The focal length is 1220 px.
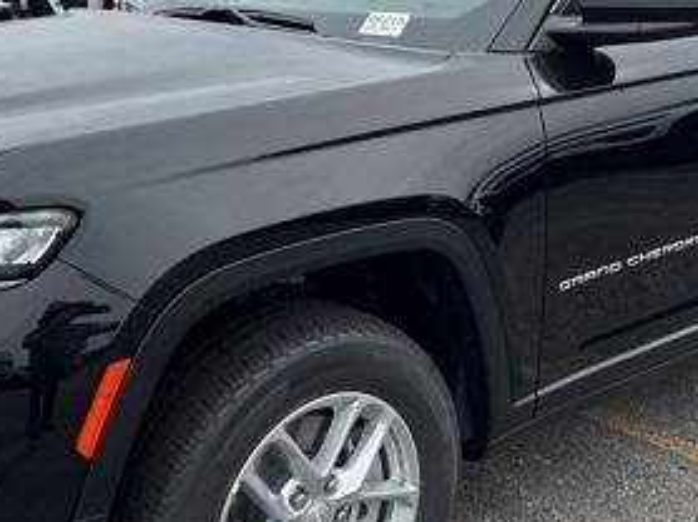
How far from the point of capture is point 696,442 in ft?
12.2

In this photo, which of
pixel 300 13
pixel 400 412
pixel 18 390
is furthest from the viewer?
pixel 300 13

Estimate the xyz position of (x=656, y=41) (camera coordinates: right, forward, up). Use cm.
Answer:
(76, 299, 54)

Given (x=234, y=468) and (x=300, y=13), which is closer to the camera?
(x=234, y=468)

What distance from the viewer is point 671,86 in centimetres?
301

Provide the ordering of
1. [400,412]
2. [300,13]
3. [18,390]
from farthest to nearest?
[300,13]
[400,412]
[18,390]

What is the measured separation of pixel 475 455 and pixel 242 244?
958mm

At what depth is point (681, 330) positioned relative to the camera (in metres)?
3.23

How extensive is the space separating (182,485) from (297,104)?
752 mm

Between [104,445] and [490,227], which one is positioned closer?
[104,445]

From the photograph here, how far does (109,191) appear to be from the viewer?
6.82 ft

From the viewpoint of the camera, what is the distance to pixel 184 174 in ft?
7.09

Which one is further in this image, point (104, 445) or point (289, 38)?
point (289, 38)

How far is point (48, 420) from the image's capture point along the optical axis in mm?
2024

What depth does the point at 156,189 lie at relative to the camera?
2.12 m

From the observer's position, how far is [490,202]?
102 inches

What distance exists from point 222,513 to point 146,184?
626mm

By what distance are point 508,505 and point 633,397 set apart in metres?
0.91

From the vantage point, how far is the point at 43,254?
2.03 m

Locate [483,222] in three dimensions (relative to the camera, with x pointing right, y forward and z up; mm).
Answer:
(284, 2574, 83)

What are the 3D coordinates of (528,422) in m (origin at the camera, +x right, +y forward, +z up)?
(0.42, 2.87, -0.38)

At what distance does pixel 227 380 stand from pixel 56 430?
0.33 metres

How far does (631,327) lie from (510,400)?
1.52ft
